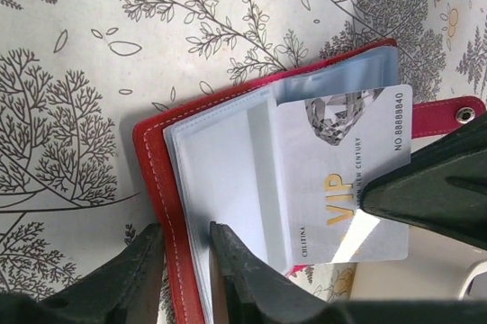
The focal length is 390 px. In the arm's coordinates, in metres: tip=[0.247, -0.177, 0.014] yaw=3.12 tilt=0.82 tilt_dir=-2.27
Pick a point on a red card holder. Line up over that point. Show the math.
Red card holder: pixel (436, 121)
Spot straight below the gripper: (187, 232)
Error right in the picture ≈ 0.138 m
Error up in the picture ≈ 0.036 m
Picture right, in the arm's axes = (cos(yaw), sin(yaw)) = (cos(3.12), sin(3.12)) = (-1.000, 0.022)
Picture up, in the arm's axes = (-sin(yaw), cos(yaw)) = (-0.022, -1.000)
Move = error right × picture right + error up × picture up = 0.138 × (-1.000, 0.022) + 0.036 × (-0.022, -1.000) = (-0.139, -0.033) m
Target = tip + move = (0.247, -0.177) + (-0.139, -0.033) = (0.108, -0.210) m
Length of the move = √((-0.139)² + (-0.033)²) = 0.143 m
Lined up to begin with (within 0.02 m)? 0.143 ≥ 0.02, so no
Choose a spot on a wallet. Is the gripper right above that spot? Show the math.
Wallet: pixel (361, 69)
Spot straight below the gripper: (187, 232)
Error right in the picture ≈ 0.097 m
Error up in the picture ≈ 0.061 m
Picture right, in the arm's axes = (cos(yaw), sin(yaw)) = (cos(3.12), sin(3.12)) = (-1.000, 0.022)
Picture up, in the arm's axes = (-sin(yaw), cos(yaw)) = (-0.022, -1.000)
Move = error right × picture right + error up × picture up = 0.097 × (-1.000, 0.022) + 0.061 × (-0.022, -1.000) = (-0.098, -0.059) m
Target = tip + move = (0.247, -0.177) + (-0.098, -0.059) = (0.149, -0.236) m
Length of the move = √((-0.098)² + (-0.059)²) = 0.114 m
Lined up (within 0.02 m)? 0.114 ≥ 0.02, so no
